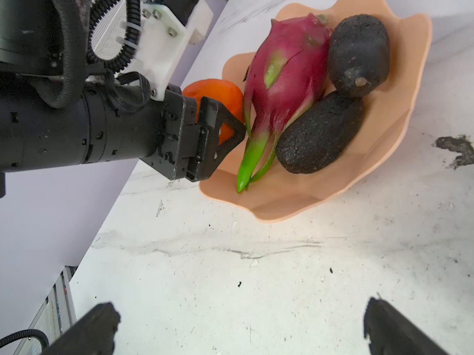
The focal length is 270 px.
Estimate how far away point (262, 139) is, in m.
0.277
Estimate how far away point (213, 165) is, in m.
0.233
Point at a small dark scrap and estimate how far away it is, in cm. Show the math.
Position in the image: (460, 147)
Opposite edges: (447, 136), (469, 164)
Size in the image = √((469 − 447)² + (164 − 136)²) = 36 px
Physical size ≈ 2.7 cm
Distance from the camera = focal length × physical size ÷ size in the image = 270 × 2.7 ÷ 36 = 20.2 cm
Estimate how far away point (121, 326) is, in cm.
37.8
